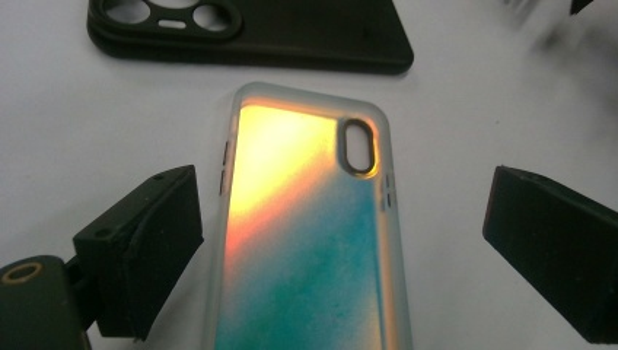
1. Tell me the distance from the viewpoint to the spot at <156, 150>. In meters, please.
Around 0.127 meters.
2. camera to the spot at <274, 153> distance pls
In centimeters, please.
14.3 centimeters or so.
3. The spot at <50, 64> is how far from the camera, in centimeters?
12.9 centimeters from the camera.
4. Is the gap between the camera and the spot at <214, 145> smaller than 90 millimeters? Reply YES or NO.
NO
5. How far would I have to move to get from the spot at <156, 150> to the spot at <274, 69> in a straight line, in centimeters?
About 7.1 centimeters, straight-line.
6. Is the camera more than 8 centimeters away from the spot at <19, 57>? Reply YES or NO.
YES
